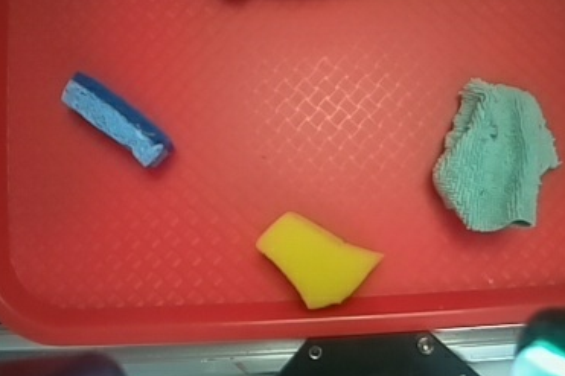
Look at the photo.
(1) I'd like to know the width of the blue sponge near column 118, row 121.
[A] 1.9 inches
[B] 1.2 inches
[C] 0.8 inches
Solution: C
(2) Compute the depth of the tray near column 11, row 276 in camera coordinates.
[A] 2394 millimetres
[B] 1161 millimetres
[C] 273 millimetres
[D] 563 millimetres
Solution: C
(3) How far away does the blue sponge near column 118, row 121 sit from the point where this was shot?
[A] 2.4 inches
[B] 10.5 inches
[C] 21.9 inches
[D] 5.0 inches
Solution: B
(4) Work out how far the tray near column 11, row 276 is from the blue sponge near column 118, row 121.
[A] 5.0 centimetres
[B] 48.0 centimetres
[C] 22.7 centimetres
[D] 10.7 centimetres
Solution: D
